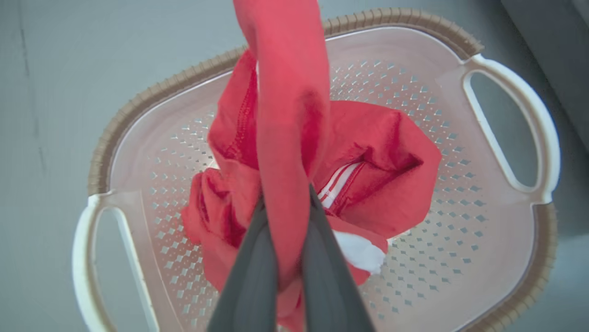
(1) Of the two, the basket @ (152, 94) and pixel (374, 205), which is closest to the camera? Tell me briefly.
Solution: Comparing the basket @ (152, 94) with pixel (374, 205), the nearer to the camera is the basket @ (152, 94).
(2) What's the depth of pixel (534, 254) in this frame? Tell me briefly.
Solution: Pixel (534, 254) lies at roughly 14.2 cm from the camera.
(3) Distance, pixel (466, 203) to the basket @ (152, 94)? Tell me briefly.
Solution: The distance from pixel (466, 203) to the basket @ (152, 94) is 27.0 cm.
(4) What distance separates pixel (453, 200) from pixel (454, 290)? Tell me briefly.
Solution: The direct distance between pixel (453, 200) and pixel (454, 290) works out to 8.1 cm.
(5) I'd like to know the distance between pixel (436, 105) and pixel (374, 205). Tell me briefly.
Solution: The direct distance between pixel (436, 105) and pixel (374, 205) works out to 10.6 cm.
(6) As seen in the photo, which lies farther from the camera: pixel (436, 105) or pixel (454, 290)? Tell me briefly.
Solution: Comparing pixel (436, 105) with pixel (454, 290), the object at greater depth is pixel (436, 105).
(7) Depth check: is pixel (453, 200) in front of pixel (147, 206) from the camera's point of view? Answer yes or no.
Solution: no
